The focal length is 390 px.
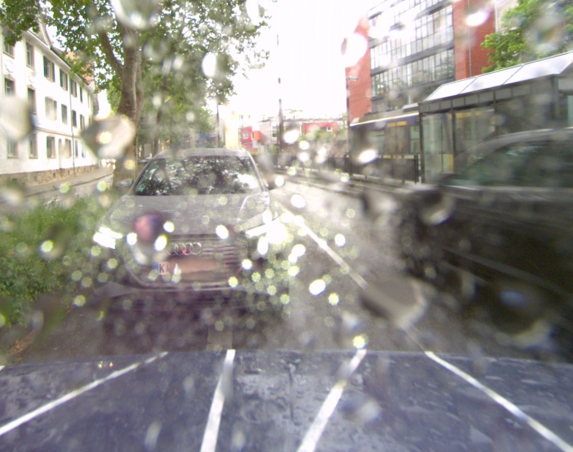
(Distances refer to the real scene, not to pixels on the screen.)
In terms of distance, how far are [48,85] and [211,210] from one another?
29116mm

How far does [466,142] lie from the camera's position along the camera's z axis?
11.9m

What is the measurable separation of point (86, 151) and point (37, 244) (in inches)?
1525

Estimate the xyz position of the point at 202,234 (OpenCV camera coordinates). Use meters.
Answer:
(-0.75, 0.07, 3.29)

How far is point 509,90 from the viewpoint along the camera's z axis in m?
8.97

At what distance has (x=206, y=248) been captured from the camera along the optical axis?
10.4 feet

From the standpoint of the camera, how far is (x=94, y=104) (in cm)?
4929

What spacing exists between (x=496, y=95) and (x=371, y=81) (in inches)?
1548

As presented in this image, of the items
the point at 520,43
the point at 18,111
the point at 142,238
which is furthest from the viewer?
the point at 520,43

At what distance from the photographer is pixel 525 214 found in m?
3.27

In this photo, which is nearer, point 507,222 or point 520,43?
point 507,222

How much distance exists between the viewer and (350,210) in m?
11.0

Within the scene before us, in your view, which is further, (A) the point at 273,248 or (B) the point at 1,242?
(B) the point at 1,242

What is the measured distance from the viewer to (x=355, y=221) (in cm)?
937

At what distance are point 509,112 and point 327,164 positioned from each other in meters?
11.7

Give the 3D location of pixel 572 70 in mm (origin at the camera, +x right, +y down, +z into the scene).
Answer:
(5560, -3138, 8130)

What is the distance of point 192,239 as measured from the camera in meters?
3.24

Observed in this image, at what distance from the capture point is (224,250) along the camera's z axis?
10.4 feet

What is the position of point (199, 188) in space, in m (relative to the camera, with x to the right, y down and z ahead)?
(-1.48, -0.61, 6.22)

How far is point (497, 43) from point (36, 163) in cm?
3285

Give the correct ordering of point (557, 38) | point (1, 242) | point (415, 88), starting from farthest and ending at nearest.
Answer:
point (415, 88) > point (557, 38) > point (1, 242)

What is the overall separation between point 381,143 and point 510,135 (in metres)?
10.4

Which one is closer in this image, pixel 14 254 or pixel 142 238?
pixel 142 238
